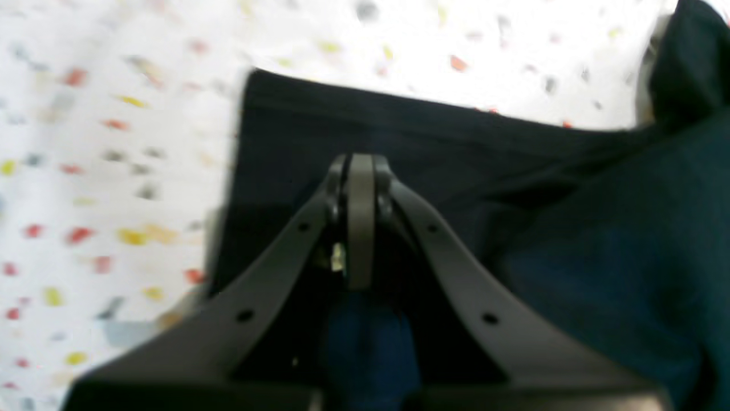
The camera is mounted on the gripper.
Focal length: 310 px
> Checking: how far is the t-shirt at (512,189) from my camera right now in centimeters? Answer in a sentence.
The photo places the t-shirt at (512,189) at a depth of 15.6 cm.
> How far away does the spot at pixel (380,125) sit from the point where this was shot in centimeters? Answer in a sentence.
From where the picture was taken, the spot at pixel (380,125) is about 16.2 cm away.
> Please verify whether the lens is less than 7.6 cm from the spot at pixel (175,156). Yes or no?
no
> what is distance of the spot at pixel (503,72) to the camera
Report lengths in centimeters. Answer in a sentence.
The estimated depth of the spot at pixel (503,72) from the camera is 17.2 cm.
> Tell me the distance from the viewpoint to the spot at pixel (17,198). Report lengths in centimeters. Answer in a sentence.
The spot at pixel (17,198) is at a depth of 15.8 cm.
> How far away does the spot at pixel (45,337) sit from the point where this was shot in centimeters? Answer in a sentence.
The spot at pixel (45,337) has a depth from the camera of 15.7 cm.
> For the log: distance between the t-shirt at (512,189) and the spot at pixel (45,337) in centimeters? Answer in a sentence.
The t-shirt at (512,189) and the spot at pixel (45,337) sit about 24.9 cm from each other.
